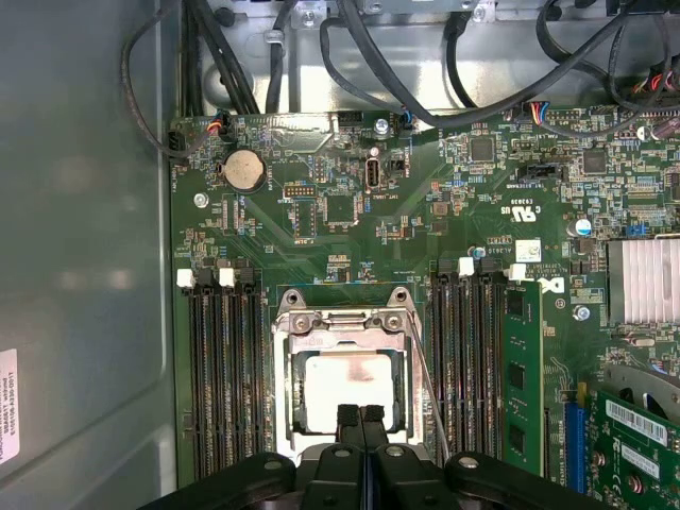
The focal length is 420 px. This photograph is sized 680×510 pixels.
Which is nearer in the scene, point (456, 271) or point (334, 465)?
point (334, 465)

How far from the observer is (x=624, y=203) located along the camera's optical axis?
0.706 feet

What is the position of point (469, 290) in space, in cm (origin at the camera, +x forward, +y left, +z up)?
(21.2, -6.6, -1.6)

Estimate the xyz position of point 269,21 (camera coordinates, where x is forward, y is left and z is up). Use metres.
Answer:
(0.236, 0.038, 0.134)

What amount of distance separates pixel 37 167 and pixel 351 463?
128 millimetres

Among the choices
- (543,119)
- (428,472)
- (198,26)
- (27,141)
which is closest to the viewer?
(428,472)

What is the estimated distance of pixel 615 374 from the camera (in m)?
0.186

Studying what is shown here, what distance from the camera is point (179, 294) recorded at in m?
0.218

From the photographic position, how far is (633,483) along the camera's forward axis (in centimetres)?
17.0

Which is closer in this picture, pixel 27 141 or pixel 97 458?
pixel 27 141

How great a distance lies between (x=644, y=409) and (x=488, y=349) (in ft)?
0.220

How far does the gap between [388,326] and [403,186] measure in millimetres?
72

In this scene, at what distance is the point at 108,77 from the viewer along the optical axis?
6.71 inches

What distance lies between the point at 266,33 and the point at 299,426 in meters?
0.210

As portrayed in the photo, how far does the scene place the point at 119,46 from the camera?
17.8 cm

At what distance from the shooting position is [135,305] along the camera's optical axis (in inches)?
7.33

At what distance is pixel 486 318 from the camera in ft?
0.698

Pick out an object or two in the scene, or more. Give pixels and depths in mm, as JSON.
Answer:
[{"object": "cpu cover", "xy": [340, 322], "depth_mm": 211}, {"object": "white square sticker", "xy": [529, 251], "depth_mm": 216}, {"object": "motherboard", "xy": [318, 244], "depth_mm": 218}, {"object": "case wall", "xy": [85, 214], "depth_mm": 153}]
